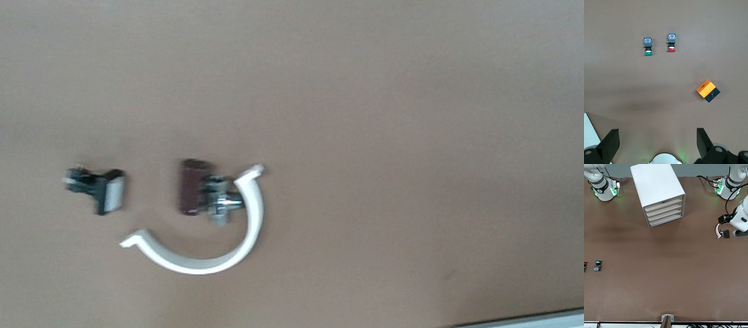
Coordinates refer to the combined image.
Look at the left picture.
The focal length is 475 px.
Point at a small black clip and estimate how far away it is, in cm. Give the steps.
Position in the image: (100, 188)
Edges: (66, 188), (123, 193)
Span in pixels = √((123 − 66)² + (193 − 188)²) = 57 px
True span ≈ 6.6 cm
Depth = focal length × true span / span in pixels = 475 × 6.6 / 57 = 55.0 cm
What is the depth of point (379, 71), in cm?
49.4
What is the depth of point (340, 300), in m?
0.613
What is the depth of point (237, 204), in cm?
55.2
